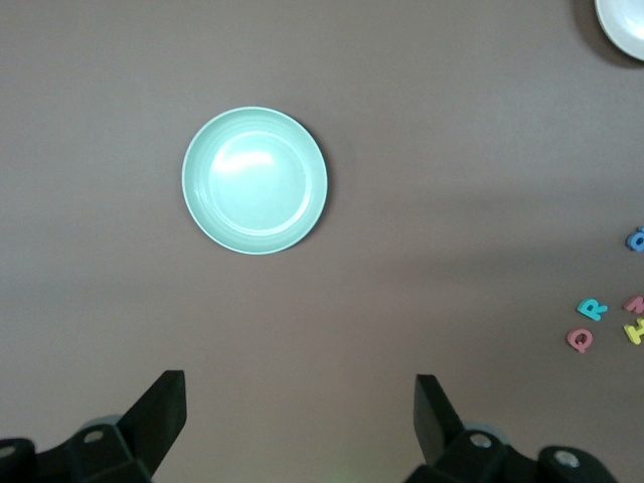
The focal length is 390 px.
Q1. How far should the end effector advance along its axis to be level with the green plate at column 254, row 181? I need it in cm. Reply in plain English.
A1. I'd say 40.1 centimetres.

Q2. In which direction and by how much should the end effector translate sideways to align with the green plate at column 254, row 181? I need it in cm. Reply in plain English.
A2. 9.1 centimetres to the left, approximately.

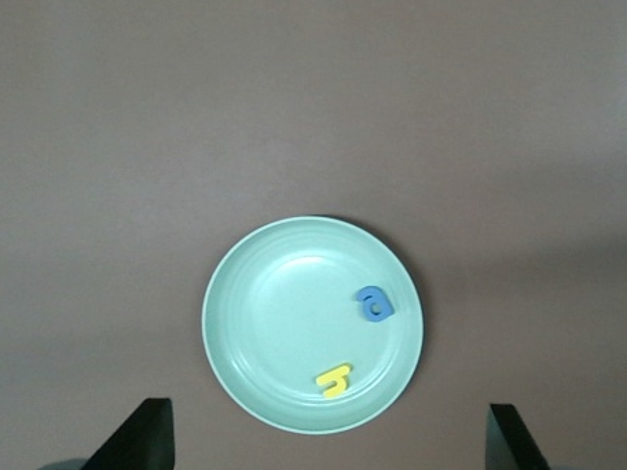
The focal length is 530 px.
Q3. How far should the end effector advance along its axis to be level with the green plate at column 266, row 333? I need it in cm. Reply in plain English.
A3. I'd say 33.5 centimetres.

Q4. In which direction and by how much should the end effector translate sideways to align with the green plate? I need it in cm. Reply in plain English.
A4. 8.3 centimetres to the left, approximately.

